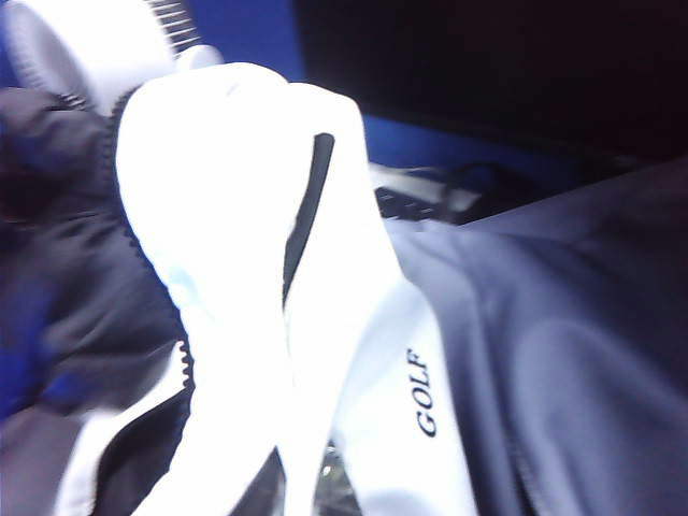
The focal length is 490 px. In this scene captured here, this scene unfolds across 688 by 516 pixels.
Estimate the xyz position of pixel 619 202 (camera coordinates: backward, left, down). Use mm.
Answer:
(-275, -151, -30)

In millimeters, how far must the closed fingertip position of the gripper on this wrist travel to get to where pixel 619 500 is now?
139

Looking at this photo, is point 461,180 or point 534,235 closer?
point 534,235

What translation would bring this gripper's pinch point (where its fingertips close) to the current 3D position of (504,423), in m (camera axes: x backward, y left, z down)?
(-0.116, -0.076, 0.035)

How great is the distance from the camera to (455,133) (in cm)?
42.6

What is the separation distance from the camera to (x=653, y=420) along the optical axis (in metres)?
0.184

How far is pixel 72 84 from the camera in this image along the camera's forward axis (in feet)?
1.799

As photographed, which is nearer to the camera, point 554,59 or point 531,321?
point 531,321

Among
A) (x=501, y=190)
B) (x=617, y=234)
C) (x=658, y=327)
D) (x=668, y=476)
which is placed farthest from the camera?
(x=501, y=190)

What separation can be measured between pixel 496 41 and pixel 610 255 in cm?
18.6

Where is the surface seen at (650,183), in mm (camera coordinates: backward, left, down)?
(-268, -164, -40)

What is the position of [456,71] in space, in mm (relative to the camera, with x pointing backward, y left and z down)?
(-387, -84, -146)

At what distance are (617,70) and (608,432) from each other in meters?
0.240

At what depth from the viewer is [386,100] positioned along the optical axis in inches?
17.57

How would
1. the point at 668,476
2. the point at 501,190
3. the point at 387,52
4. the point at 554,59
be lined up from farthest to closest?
the point at 501,190, the point at 387,52, the point at 554,59, the point at 668,476

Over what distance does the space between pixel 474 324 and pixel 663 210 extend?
112 millimetres

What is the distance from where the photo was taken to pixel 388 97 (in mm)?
444

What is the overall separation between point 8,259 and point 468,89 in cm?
36.3

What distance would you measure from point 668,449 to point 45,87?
2.238 feet

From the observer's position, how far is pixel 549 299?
0.244 metres

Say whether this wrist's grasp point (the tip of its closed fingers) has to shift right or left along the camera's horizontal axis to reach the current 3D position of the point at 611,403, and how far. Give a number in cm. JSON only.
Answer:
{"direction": "right", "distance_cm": 11.1}

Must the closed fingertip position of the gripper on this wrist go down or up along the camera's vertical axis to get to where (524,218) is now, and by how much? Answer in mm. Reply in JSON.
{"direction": "up", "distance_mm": 61}

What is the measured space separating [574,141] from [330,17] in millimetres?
230

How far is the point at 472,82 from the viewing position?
384 millimetres

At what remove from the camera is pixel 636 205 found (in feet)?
0.870

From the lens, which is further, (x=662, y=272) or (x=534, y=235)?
(x=534, y=235)

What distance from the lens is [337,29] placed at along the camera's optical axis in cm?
43.1
